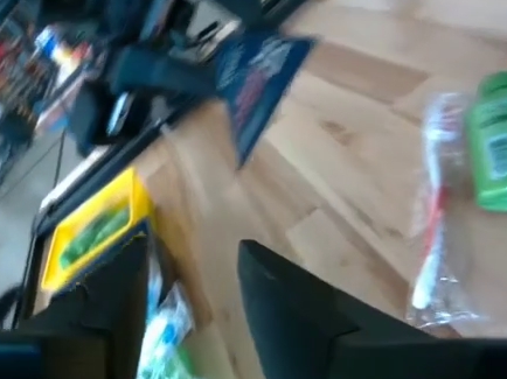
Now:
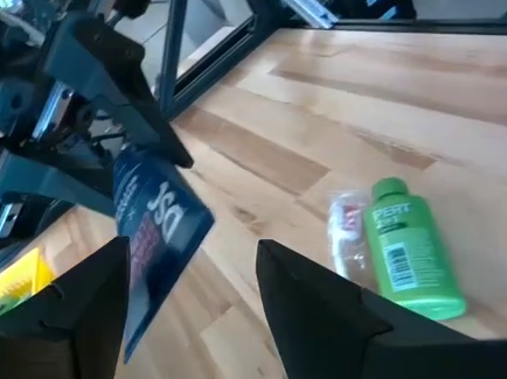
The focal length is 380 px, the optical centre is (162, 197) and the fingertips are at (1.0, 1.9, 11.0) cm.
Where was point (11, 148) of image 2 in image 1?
[125, 44]
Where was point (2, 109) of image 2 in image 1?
[116, 13]
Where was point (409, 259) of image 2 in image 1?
out of view
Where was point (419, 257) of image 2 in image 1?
out of view
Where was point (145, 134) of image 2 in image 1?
[249, 13]
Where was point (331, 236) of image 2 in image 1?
[425, 136]
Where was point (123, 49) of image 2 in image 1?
out of view
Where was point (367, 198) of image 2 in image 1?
[471, 97]
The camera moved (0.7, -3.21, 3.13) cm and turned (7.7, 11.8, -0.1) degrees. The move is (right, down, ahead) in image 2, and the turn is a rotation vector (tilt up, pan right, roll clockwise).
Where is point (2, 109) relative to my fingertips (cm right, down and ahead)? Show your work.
Match in image 1: (116, 13)
Lens distortion: small
Corrected for the turn = (116, 13) rotated by (-7.7, -11.8, 0.1) degrees = (38, 66)
Disparity in y = 66 - 109 = -43 px
Pixels from centre = 66 - 197 = -131 px
Depth = (focal length × move down - pixels from centre × move ahead) / disparity = (380 × (-3.21) - (-131) × 3.13) / (-43) = (-1219.8 - (-410.03)) / (-43) = -809.77 / (-43) = 18.8 cm
Right of the camera = (x - centre x) × depth / focal length = (2 - 162) × 18.8 / 380 = -7.9 cm
Down from the camera = (y - centre y) × depth / focal length = (109 - 197) × 18.8 / 380 = -4.4 cm
Offset = (right, down, depth) - fingertips = (-7.9, -4.4, 18.8) - (1.0, 1.9, 11.0) = (-8.9, -6.3, 7.8) cm
If I closed now, would that point be between the fingertips? no
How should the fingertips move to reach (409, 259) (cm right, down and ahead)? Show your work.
Match in image 1: out of view, so can't triangulate
Depth by eye ≈ 21.4 cm
Right of the camera ≈ 14.1 cm
Down from the camera ≈ 3.6 cm
Offset = (right, down, depth) - fingertips = (14.1, 3.6, 21.4) - (1.0, 1.9, 11.0) = (13.1, 1.7, 10.4) cm
If I closed now, would that point be between the fingertips? no
